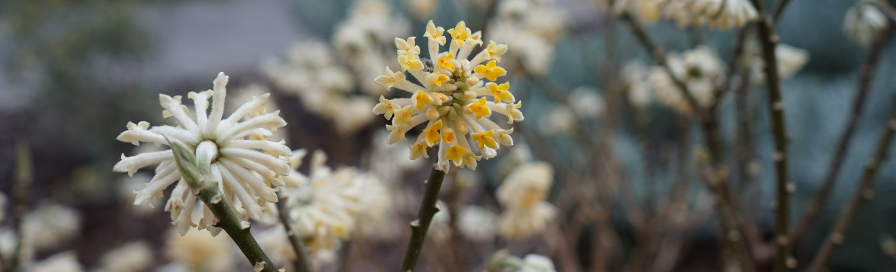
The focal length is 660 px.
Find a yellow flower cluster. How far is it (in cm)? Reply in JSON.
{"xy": [451, 98], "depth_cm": 18.5}
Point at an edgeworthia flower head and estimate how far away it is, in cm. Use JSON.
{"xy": [213, 147], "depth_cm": 18.3}
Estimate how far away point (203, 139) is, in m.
0.19
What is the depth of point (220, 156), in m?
0.19
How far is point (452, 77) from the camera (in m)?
0.18
